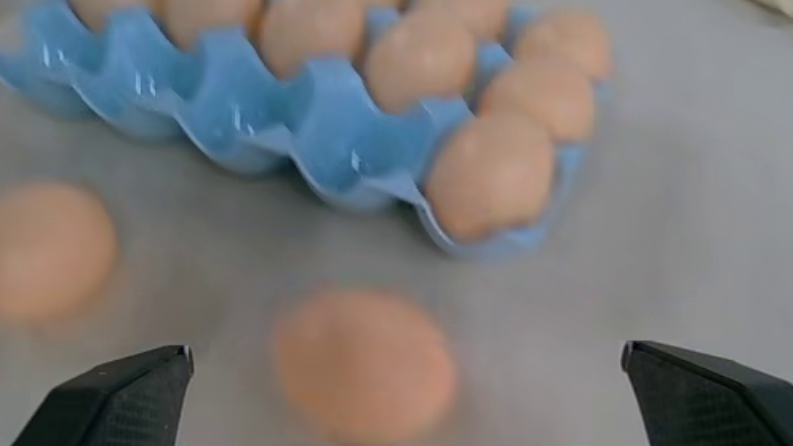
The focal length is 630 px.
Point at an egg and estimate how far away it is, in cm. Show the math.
Position in the image: (426, 55)
Edge pixels: (363, 74), (475, 42)
Apparent size = √((475 − 363)² + (74 − 42)²) = 116 px
Actual size ≈ 4.8 cm
Distance from the camera = focal length × actual size ÷ apparent size = 630 × 4.8 ÷ 116 = 26.1 cm
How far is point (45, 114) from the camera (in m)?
0.29
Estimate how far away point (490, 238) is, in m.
0.23
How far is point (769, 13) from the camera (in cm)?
38.3
